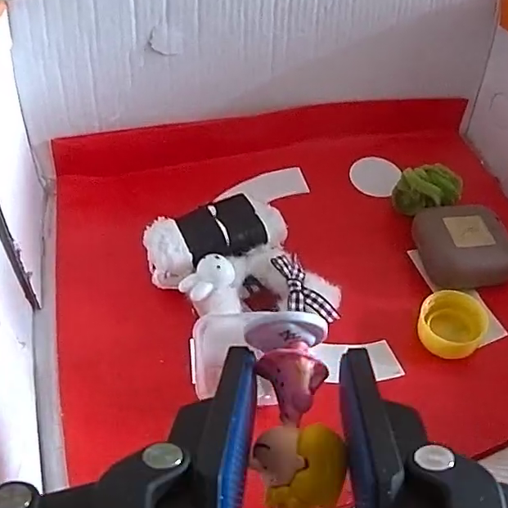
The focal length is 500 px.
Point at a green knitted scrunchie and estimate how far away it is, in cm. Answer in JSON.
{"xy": [428, 189], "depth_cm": 25.0}
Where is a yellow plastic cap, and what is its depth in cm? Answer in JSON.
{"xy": [452, 324], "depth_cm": 21.4}
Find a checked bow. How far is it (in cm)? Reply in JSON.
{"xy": [308, 294], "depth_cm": 20.5}
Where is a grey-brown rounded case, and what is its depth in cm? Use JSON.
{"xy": [465, 246], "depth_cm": 22.9}
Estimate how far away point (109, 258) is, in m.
0.22
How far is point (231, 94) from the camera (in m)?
0.26
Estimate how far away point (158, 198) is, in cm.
25.6
